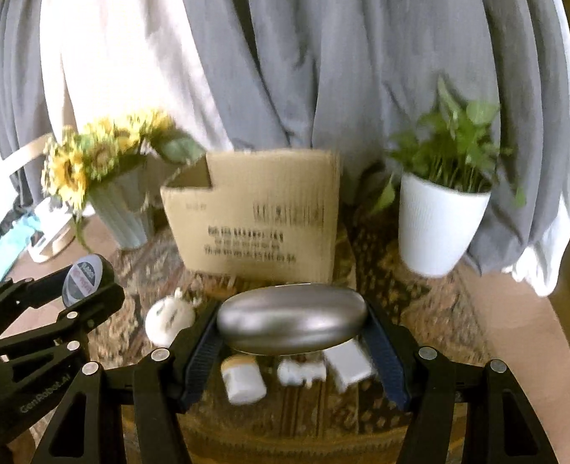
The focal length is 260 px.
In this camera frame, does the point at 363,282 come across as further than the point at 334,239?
Yes

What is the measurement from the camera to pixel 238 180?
0.44m

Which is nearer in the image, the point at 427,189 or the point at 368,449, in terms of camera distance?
the point at 368,449

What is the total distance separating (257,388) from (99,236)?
0.55 meters

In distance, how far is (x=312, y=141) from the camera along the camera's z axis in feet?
1.46

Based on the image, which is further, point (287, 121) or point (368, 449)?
point (287, 121)

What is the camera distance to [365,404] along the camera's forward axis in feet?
0.70

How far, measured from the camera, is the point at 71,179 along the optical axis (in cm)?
30.7

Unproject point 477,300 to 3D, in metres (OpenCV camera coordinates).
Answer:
(0.286, 0.100, 0.298)

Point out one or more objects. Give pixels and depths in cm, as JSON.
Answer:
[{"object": "silver oval case", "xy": [290, 320], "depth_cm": 9.1}, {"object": "white flat remote", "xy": [349, 362], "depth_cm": 24.8}, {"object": "small white jar", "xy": [242, 379], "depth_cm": 21.8}, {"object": "white figurine", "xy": [301, 371], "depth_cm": 23.7}]

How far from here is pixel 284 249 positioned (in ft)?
1.07

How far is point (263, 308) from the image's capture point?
9.4 cm

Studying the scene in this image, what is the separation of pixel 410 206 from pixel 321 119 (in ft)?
0.64

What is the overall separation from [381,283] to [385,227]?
0.459 feet

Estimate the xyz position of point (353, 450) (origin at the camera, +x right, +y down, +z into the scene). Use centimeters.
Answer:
(6.3, 20.5, 17.4)

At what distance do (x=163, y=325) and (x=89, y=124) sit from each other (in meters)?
0.38

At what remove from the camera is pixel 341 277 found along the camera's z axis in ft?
1.22

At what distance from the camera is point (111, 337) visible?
29.2 cm
